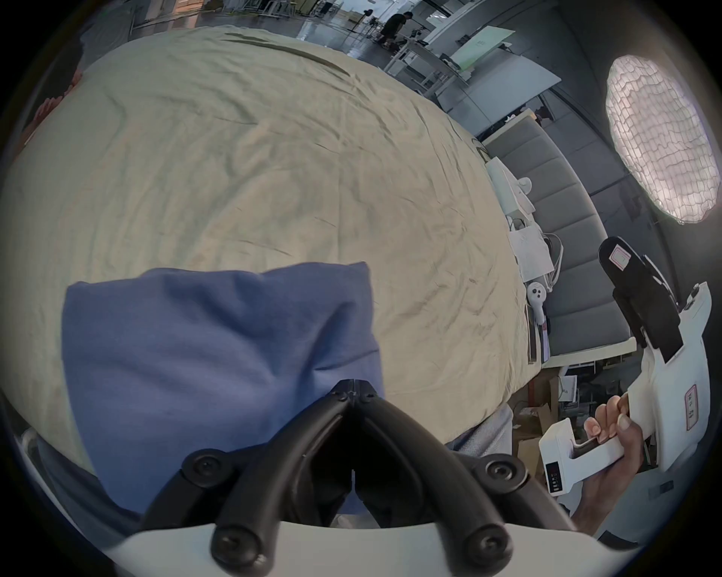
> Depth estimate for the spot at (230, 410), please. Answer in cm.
The camera is 12 cm from the spot at (230, 410).
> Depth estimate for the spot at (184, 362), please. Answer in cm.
The camera is 11 cm from the spot at (184, 362).
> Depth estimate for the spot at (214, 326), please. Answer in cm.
The camera is 12 cm from the spot at (214, 326).
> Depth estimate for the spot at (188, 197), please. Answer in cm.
The camera is 14 cm from the spot at (188, 197).
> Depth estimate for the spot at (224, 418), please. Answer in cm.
The camera is 11 cm from the spot at (224, 418).
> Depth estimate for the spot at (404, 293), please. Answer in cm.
The camera is 24 cm from the spot at (404, 293).
